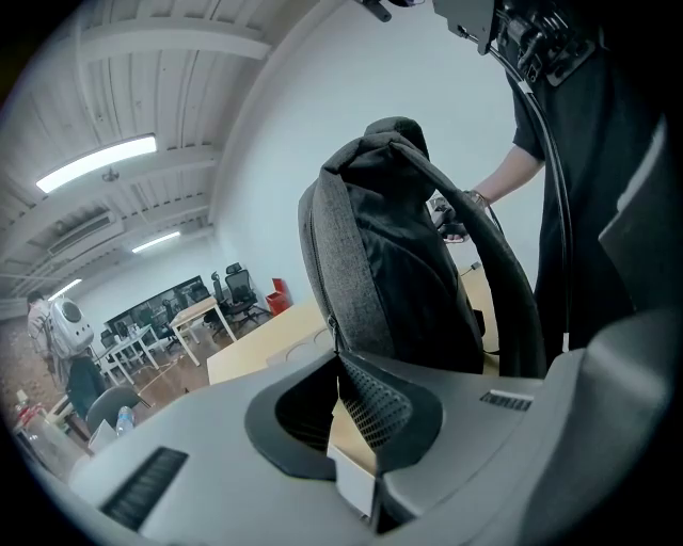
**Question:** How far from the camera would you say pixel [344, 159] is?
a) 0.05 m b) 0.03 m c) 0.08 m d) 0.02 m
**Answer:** c)

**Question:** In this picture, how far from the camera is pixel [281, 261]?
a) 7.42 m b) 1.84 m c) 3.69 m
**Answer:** b)

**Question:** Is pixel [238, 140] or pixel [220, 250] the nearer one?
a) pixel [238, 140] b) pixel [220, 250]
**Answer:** a)

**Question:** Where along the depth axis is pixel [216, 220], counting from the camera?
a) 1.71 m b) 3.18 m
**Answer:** b)

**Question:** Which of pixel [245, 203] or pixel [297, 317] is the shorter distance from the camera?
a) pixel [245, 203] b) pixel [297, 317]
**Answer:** b)

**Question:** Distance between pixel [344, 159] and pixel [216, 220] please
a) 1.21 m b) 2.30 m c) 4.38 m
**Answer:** c)

